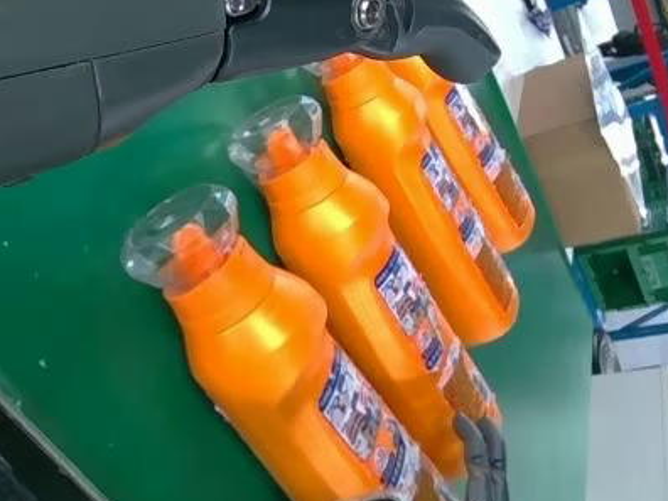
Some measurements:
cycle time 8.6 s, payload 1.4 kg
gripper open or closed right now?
Looks open
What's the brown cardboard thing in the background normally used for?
Packing and shipping goods
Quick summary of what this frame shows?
A wrist view of four orange bottles with clear caps lying side by side on a green surface, with dark gripper parts at the edges and a cardboard box in the background.
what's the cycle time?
8.6 s
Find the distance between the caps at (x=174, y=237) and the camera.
34.2 cm
